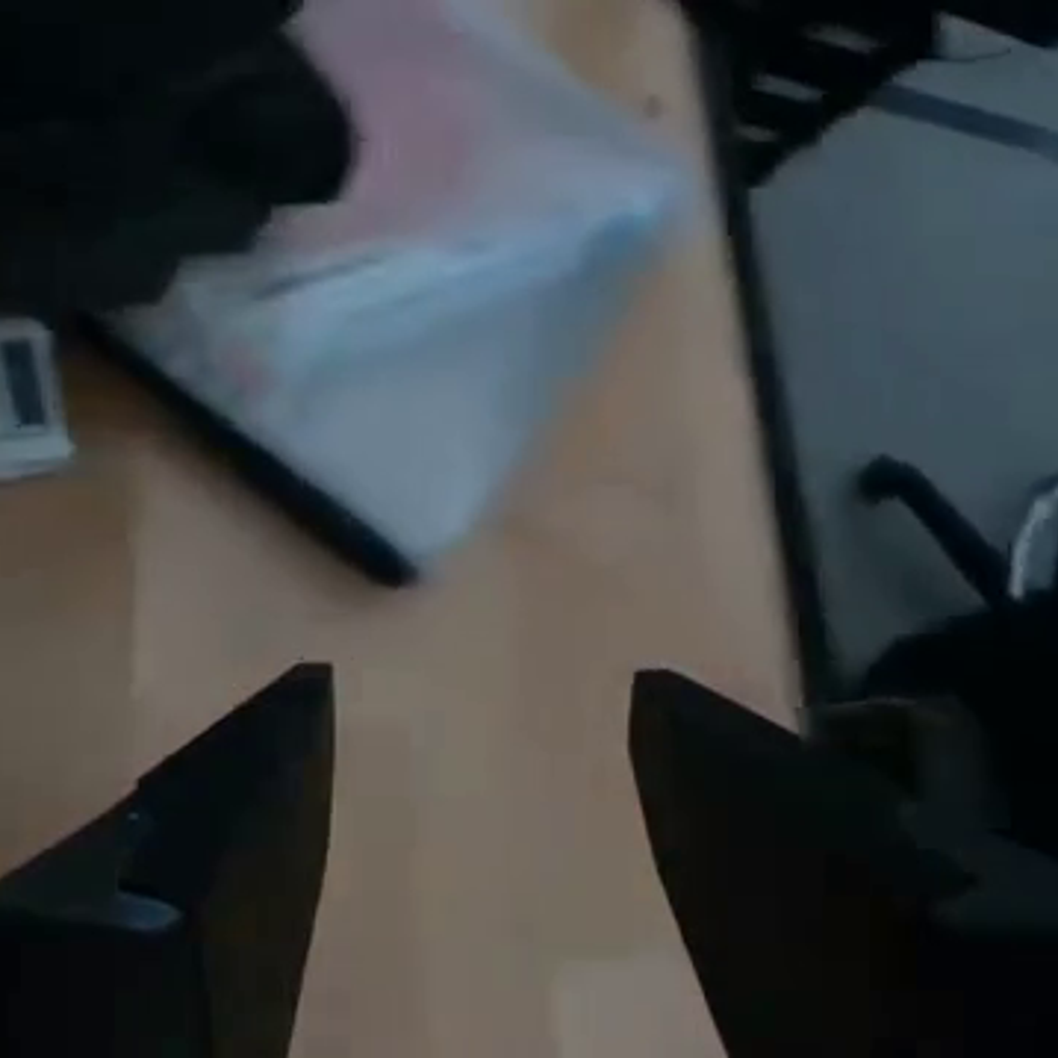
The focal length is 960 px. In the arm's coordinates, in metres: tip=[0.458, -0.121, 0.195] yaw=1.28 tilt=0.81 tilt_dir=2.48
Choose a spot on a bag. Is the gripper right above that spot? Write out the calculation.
Bag: at (384, 281)
Where the gripper would land: (208, 840)
Offset right in the picture ≈ 0.045 m
Offset up in the picture ≈ 0.193 m
Picture right, in the arm's axes = (cos(yaw), sin(yaw)) = (cos(1.28), sin(1.28)) = (0.287, 0.958)
Picture up, in the arm's axes = (-sin(yaw), cos(yaw)) = (-0.958, 0.287)
Move = offset right * picture right + offset up * picture up = 0.045 * (0.287, 0.958) + 0.193 * (-0.958, 0.287) = (-0.172, 0.099) m
Target = tip + move = (0.458, -0.121) + (-0.172, 0.099) = (0.286, -0.022) m
Distance to move = sqrt((-0.172)^2 + 0.099^2) = 0.198 m
Lined up (within 0.02 m)? 0.198 >= 0.02, so no
